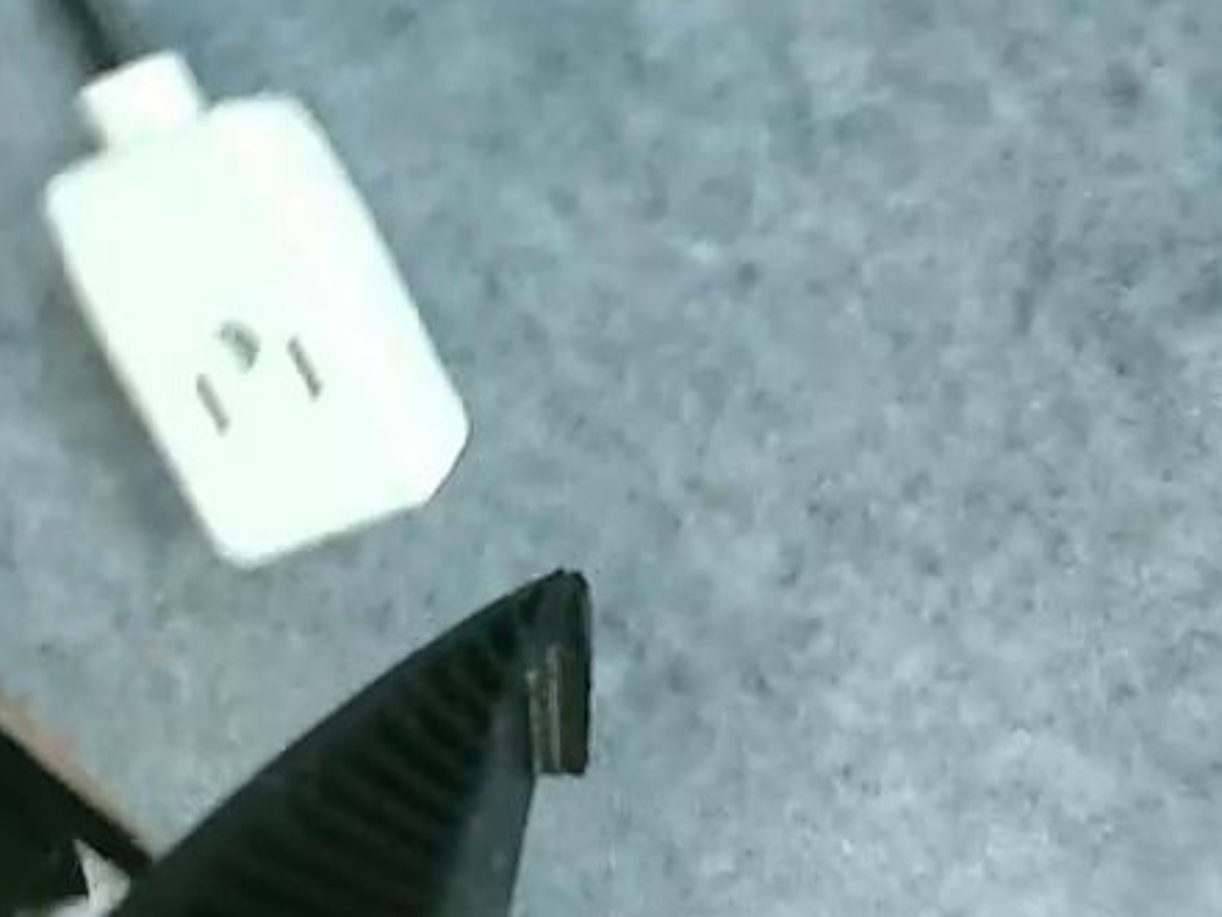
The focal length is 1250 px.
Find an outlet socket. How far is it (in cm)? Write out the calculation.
Pixel: (259, 325)
Edge pixels: (122, 68), (366, 526)
Size in the image = sqrt((366 - 122)**2 + (526 - 68)**2) = 519 px
Real size ~ 5.9 cm
Distance from the camera = focal length * real size / size in the image = 1250 * 5.9 / 519 = 14.2 cm
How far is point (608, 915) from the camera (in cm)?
20.8
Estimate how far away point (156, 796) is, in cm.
20.0
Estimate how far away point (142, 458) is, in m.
0.175
